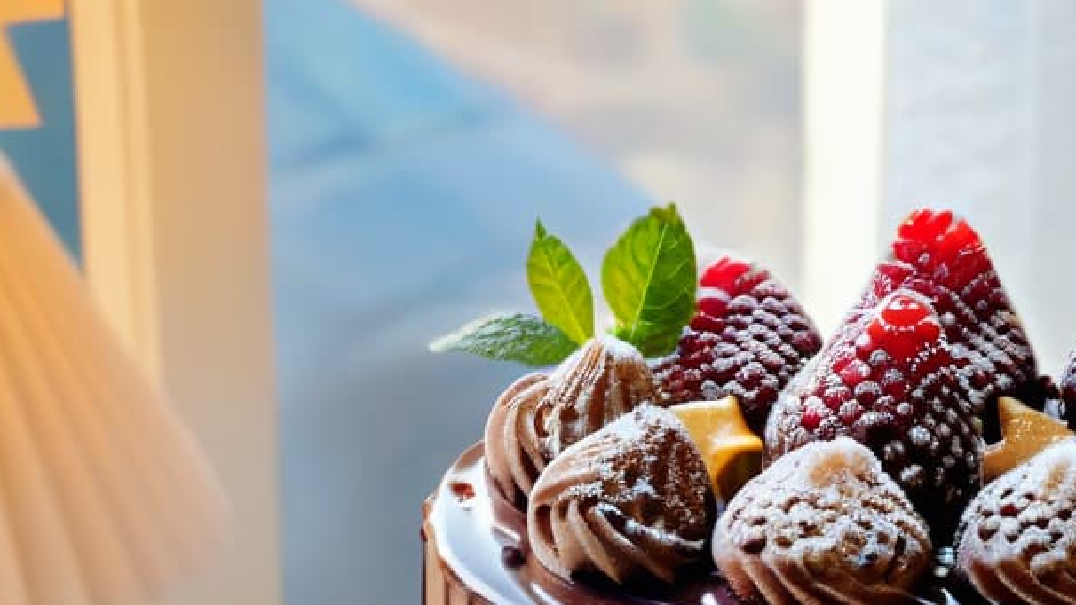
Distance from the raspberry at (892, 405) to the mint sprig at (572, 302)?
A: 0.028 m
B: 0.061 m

B

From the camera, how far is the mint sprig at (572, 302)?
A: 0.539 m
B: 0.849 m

A

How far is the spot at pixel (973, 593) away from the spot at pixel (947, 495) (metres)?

0.023 m.

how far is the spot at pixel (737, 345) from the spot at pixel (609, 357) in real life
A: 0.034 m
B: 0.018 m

A

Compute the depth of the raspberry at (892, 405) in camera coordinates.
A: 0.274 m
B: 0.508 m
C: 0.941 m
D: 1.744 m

B

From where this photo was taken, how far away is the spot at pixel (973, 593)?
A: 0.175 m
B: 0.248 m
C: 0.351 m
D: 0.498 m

D

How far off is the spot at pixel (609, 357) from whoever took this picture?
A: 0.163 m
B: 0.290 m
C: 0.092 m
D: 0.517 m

D

